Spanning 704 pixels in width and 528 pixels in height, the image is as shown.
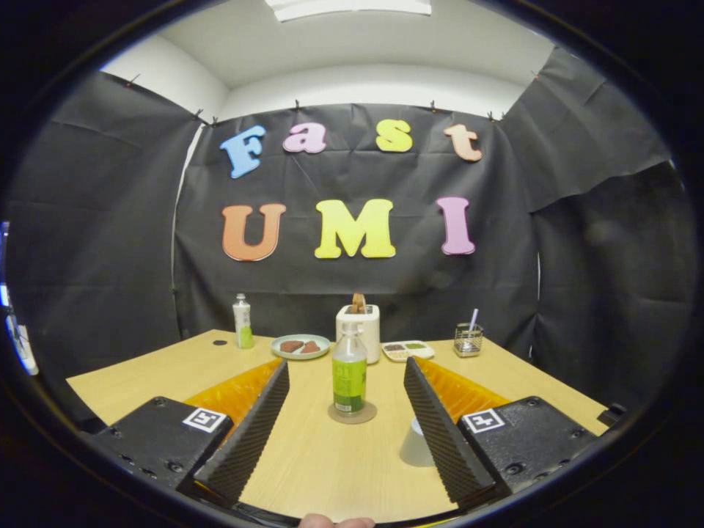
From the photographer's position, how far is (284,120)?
3.262ft

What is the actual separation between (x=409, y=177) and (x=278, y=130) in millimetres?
732

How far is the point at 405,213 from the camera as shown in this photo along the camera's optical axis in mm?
963

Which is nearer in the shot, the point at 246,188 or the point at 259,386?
the point at 259,386

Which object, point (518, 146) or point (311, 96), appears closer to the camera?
point (518, 146)

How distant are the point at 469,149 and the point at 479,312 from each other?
0.885 metres

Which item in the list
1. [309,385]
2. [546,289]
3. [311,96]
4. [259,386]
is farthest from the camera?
[311,96]

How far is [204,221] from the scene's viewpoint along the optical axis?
37.37 inches

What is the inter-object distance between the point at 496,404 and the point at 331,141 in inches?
46.49

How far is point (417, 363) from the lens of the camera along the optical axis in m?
0.130

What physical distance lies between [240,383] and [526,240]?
3.905 ft

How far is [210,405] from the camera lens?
7.3 cm

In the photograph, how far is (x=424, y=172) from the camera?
95.2 cm

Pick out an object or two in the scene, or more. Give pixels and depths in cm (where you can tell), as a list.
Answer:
- clear juice bottle (349, 371)
- tabletop (330, 463)
- round coaster (352, 413): 34.0 cm
- white cup (417, 444)

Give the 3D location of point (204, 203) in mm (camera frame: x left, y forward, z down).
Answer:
(720, 953, -344)

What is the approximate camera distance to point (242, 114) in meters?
1.014

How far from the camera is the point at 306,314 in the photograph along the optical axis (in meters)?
0.945

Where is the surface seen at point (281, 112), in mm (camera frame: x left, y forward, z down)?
(387, 993, -961)
